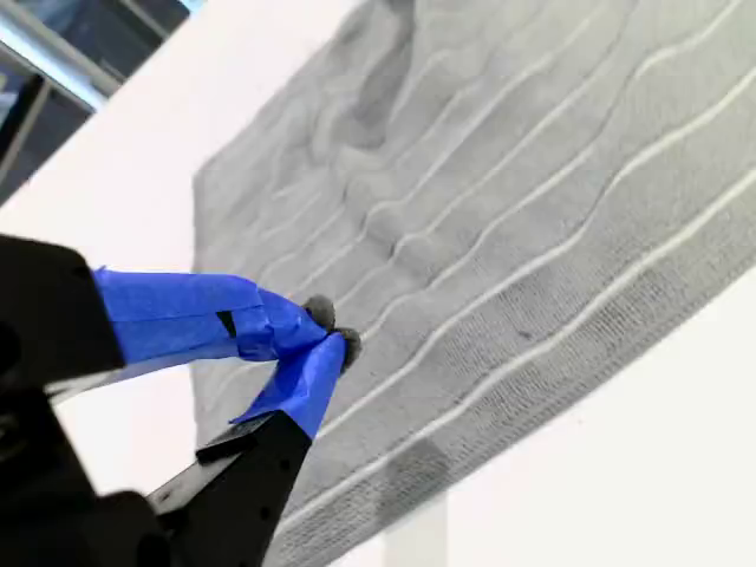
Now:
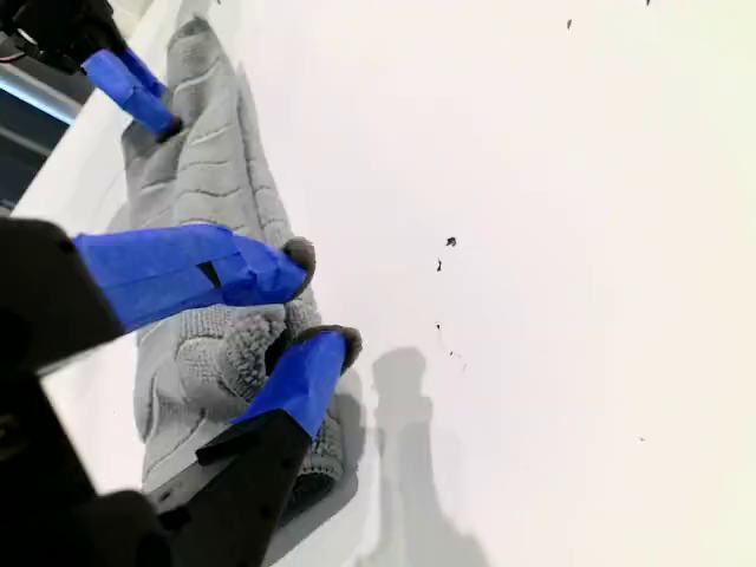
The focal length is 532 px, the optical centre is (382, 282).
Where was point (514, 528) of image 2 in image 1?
out of view
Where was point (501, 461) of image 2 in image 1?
[611, 548]
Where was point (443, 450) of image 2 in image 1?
[546, 511]
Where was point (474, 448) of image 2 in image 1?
[583, 522]
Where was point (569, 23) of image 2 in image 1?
out of view
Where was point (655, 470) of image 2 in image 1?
out of view
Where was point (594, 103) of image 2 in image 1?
out of view
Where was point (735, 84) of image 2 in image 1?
out of view
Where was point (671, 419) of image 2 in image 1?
out of view
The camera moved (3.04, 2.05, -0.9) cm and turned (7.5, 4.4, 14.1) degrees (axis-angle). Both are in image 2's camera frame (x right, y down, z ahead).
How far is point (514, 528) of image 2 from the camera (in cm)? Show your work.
In image 1: out of view, so can't triangulate
Estimated depth: about 12.2 cm
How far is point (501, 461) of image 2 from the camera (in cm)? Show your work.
In image 1: (611, 548)
Lens distortion: small
Without the rotation = (611, 548) rotated by (-7.5, -4.4, -14.1) degrees = (646, 566)
Parallax in x = 646 - 501 = 145 px
Pixels from centre = 646 - 382 = 264 px
Depth = (focal length * move right - pixels from centre * move ahead) / parallax = (532 * 3.04 - 264 * (-0.9)) / 145 = (1617.28 - (-237.6)) / 145 = 1854.88 / 145 = 12.8 cm
